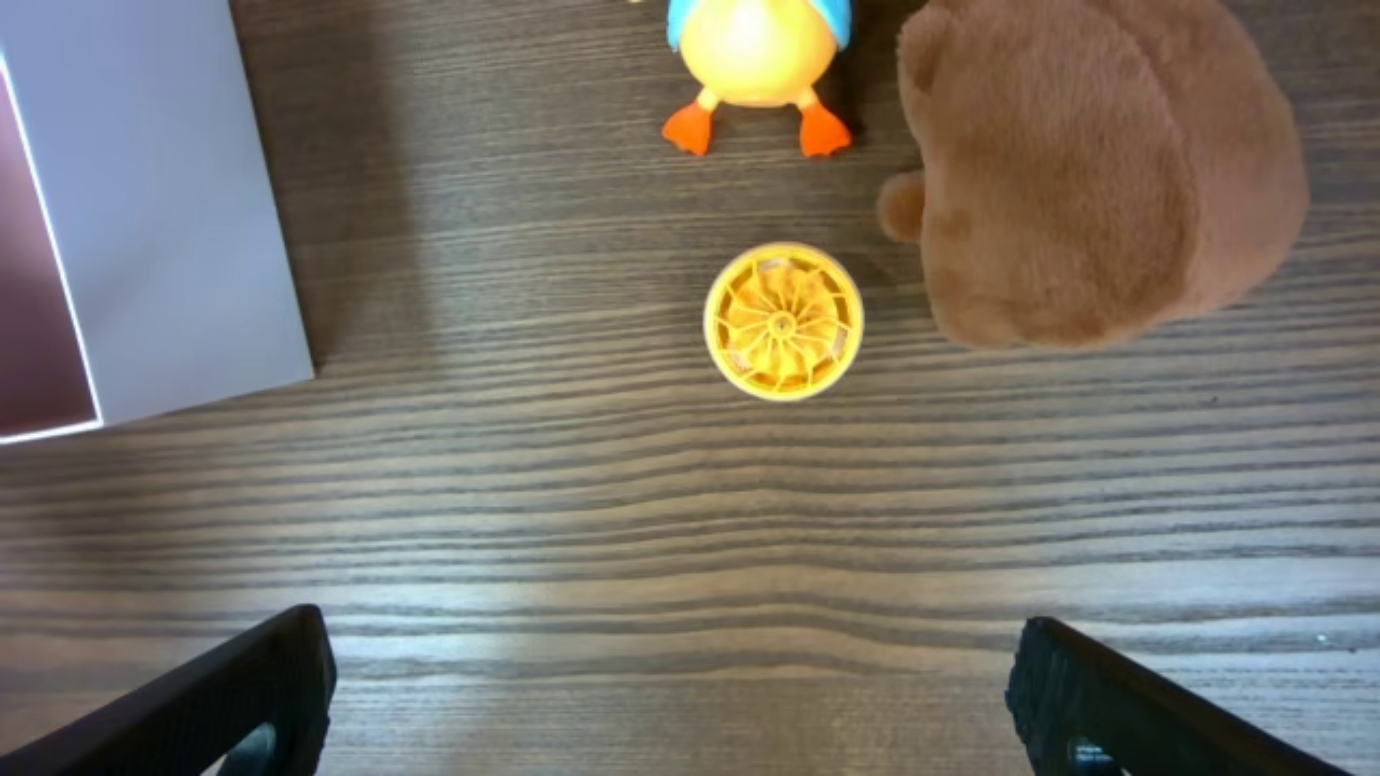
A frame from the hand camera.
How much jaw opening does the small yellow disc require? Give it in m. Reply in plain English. The small yellow disc is roughly 0.051 m across.
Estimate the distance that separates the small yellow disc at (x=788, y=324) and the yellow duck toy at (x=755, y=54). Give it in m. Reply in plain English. The distance from the small yellow disc to the yellow duck toy is 0.080 m.
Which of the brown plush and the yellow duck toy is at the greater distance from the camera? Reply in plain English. Of the brown plush and the yellow duck toy, the camera is farther from the yellow duck toy.
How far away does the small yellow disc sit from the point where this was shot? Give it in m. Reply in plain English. The range from the camera to the small yellow disc is 0.224 m.
